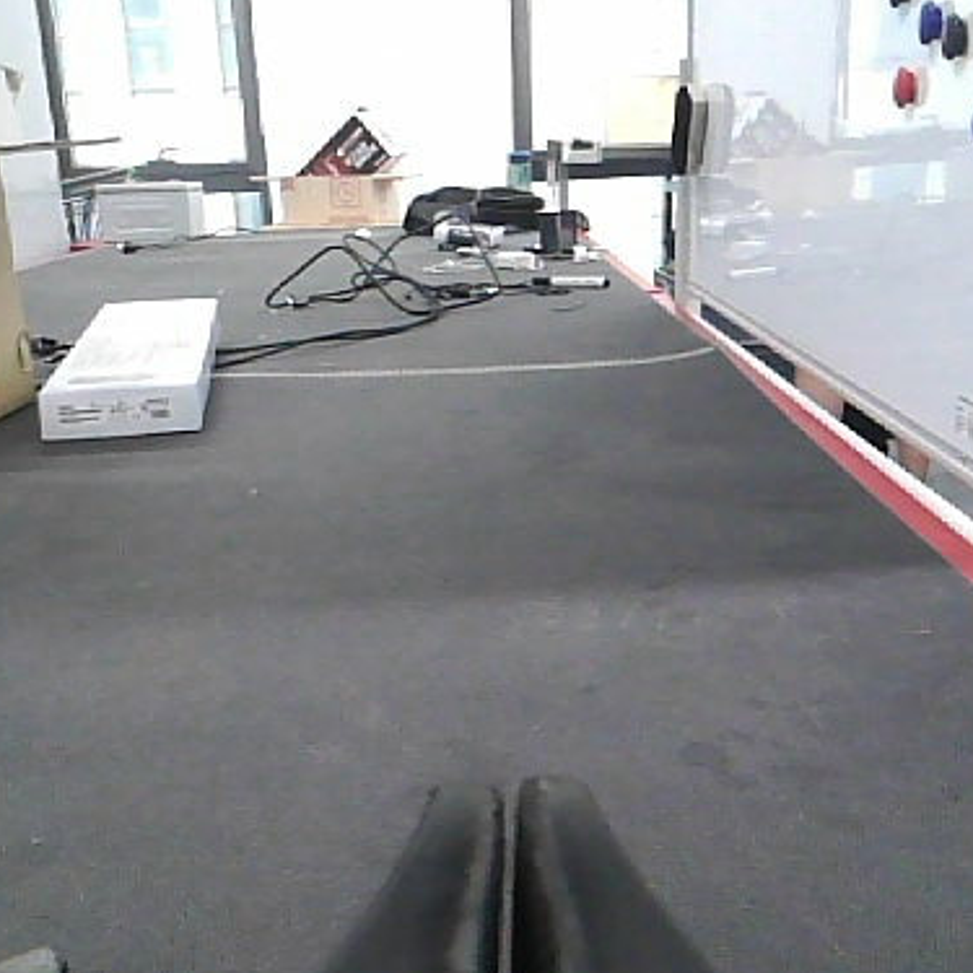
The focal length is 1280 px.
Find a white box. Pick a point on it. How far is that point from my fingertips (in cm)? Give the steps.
Where the fingertips would meet: at (504, 875), depth ≈ 12.0 cm
White box: at (133, 377), depth ≈ 119.3 cm
Forward = object depth - fingertip depth = 119.3 - 12.0 = 107.3 cm
Right of the fingertips ≈ -34.3 cm
Down from the fingertips ≈ -19.6 cm
Straight-line distance = √(forward² + right² + down²) = √(107.3² + (-34.3)² + (-19.6)²) = 114.3 cm
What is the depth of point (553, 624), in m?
0.705
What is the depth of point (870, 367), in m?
1.079
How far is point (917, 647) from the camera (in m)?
0.656
